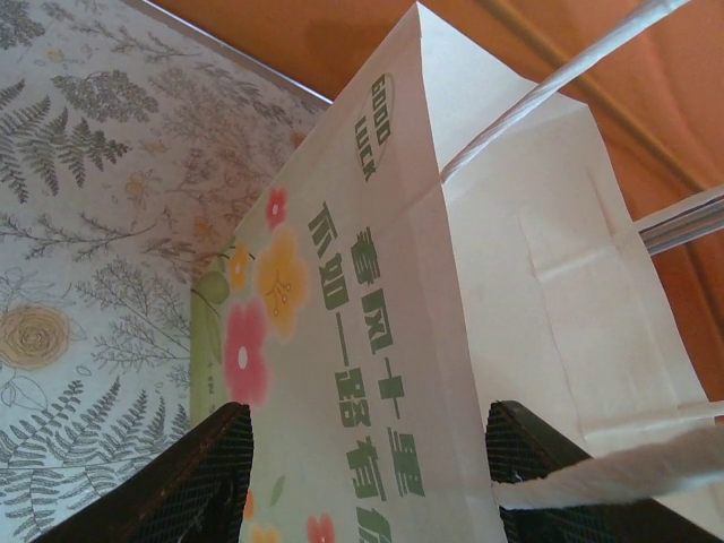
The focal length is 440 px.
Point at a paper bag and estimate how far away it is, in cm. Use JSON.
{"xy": [376, 304], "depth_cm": 14.3}
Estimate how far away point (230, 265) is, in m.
0.274
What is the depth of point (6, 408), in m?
0.246
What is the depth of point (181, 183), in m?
0.366
